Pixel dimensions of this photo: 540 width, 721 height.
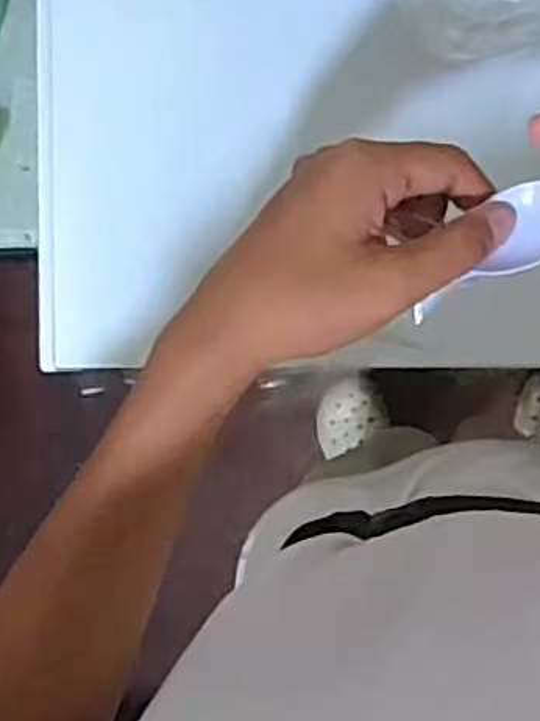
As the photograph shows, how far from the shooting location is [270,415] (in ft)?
4.54

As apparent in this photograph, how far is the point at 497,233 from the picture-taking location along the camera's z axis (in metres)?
0.32

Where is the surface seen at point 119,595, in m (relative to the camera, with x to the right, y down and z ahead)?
(-0.062, 0.097, 0.366)

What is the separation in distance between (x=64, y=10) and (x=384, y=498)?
1.279 ft

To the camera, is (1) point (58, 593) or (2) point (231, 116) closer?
(1) point (58, 593)

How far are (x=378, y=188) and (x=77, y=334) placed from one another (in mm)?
356

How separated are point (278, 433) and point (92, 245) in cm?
79.7

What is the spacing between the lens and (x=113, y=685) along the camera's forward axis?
0.37 m

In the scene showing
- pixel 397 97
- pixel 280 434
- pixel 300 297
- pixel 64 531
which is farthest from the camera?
pixel 280 434

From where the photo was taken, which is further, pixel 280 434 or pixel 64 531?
pixel 280 434

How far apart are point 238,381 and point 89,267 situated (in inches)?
12.89

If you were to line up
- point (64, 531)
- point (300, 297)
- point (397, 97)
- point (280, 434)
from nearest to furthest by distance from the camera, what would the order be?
point (300, 297), point (64, 531), point (397, 97), point (280, 434)

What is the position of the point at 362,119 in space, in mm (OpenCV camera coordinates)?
(62, -161, 572)

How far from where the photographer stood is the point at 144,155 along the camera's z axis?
60.6cm

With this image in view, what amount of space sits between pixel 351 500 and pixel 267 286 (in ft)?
0.98

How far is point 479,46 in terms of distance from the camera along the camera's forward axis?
53.0 cm

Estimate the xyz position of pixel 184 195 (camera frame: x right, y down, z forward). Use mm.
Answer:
(-59, -115, 609)

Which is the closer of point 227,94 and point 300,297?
point 300,297

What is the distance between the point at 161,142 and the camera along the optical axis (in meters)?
0.60

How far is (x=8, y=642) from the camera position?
0.35 meters

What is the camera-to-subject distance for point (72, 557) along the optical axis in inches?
13.60

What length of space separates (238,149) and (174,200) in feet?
0.19

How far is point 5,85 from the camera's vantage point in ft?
2.60
